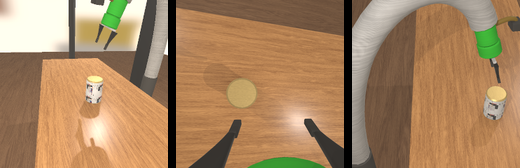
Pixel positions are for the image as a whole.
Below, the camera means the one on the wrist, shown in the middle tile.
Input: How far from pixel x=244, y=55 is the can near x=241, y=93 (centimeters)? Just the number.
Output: 16.2
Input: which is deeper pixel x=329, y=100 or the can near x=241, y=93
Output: pixel x=329, y=100
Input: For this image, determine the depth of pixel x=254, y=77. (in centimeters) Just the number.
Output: 38.7
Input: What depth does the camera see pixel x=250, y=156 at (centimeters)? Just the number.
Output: 37.9
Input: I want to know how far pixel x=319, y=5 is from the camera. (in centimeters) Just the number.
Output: 122.1
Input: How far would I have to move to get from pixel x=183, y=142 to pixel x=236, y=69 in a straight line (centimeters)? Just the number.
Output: 26.8
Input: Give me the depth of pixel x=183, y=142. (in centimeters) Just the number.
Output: 35.3
